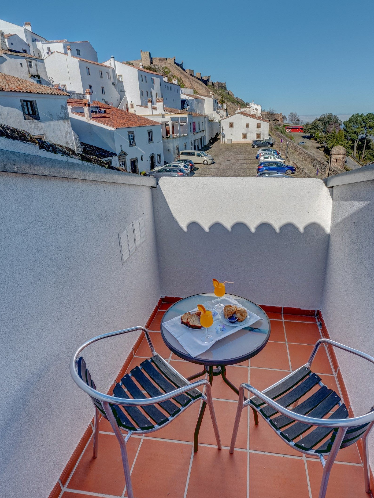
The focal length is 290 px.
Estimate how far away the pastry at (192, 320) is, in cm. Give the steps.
Endpoints: (180, 320), (199, 320)
Real size ≈ 13.4 cm
Size in the image = 199 - 180 = 19 px
Depth = focal length × real size / size in the image = 290 × 13.4 / 19 = 204.5 cm
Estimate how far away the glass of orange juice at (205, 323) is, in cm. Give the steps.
Endpoints: (202, 305), (206, 342)
Real size ≈ 25.3 cm
Size in the image = √((206 - 202)² + (342 - 305)²) = 37 px
Depth = focal length × real size / size in the image = 290 × 25.3 / 37 = 198.3 cm
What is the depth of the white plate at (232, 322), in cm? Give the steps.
Endpoints: (218, 317), (249, 316)
Real size ≈ 22.0 cm
Size in the image = √((249 - 218)² + (317 - 316)²) = 31 px
Depth = focal length × real size / size in the image = 290 × 22.0 / 31 = 205.8 cm
